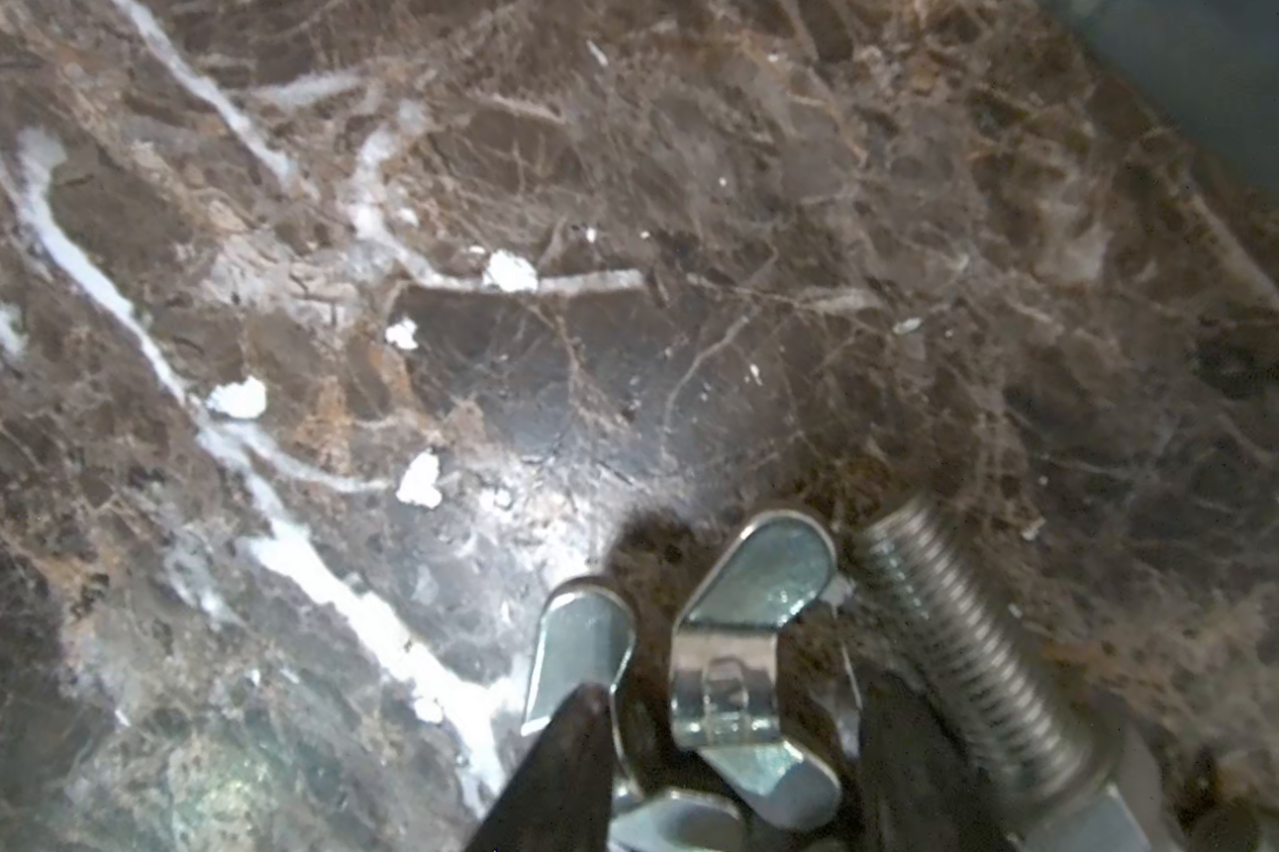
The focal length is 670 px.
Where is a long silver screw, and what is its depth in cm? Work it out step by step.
Pixel: (1032, 739)
Opposite edges: (929, 682), (1019, 626)
Size in the image = sqrt((1019 - 929)**2 + (682 - 626)**2) = 106 px
Physical size ~ 1.5 cm
Distance = focal length * physical size / size in the image = 670 * 1.5 / 106 = 9.5 cm
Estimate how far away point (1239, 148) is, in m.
0.093
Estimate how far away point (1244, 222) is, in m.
0.102
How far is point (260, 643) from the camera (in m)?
0.128
